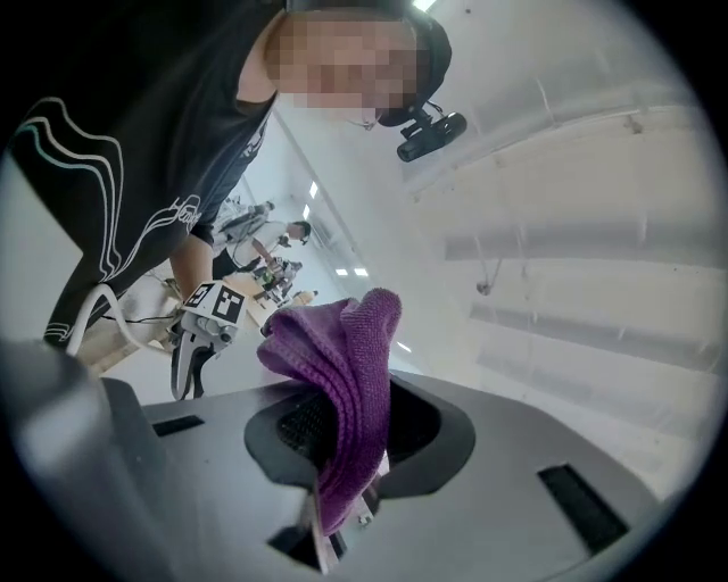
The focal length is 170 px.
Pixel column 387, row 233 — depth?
About 2.70 meters.

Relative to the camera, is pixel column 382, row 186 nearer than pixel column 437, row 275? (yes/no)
Yes

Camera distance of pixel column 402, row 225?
It's 2.76 meters away.

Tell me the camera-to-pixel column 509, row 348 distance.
It's about 3.02 meters away.

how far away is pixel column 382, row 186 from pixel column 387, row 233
The distance is about 0.77 meters.

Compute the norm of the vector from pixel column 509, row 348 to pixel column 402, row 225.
approx 3.54 meters

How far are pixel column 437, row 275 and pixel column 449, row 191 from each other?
I'd say 1.56 meters.

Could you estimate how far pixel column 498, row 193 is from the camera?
About 1.69 meters from the camera.

